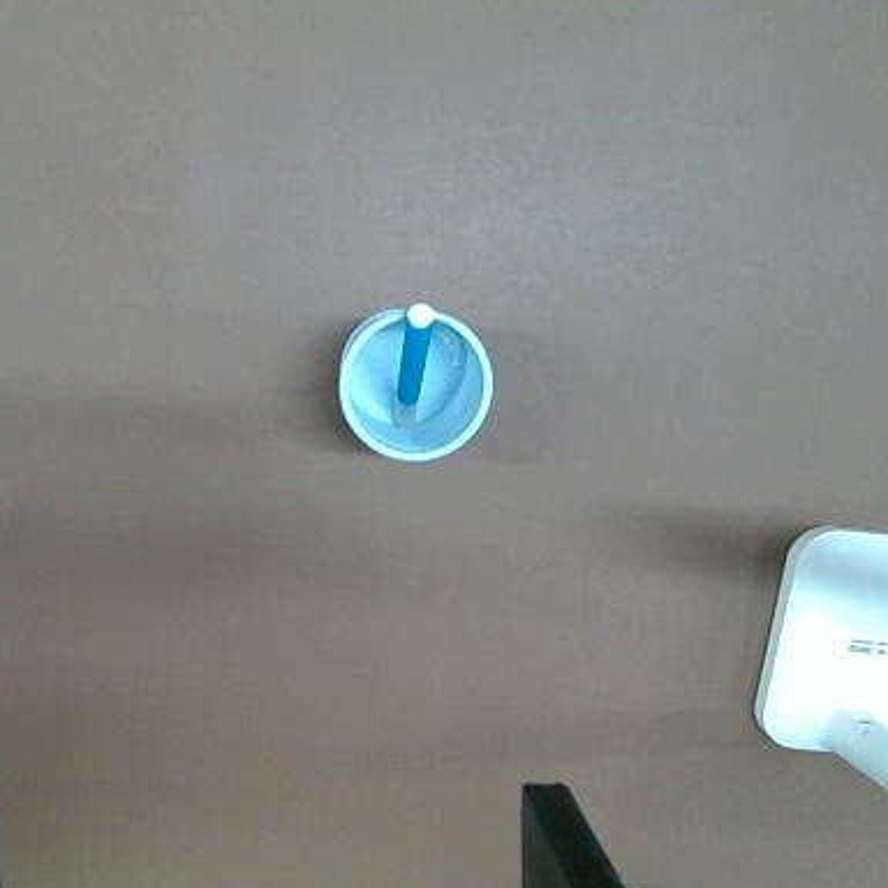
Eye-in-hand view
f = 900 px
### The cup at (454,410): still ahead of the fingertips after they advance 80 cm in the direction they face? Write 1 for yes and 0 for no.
0

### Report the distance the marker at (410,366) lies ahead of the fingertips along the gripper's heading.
42 cm

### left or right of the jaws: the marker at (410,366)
Right

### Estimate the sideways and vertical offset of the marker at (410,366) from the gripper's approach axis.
7 cm to the right, 8 cm up

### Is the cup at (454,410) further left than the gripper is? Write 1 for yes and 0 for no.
0

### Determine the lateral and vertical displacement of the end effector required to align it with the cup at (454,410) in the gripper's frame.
10 cm to the right, 5 cm up

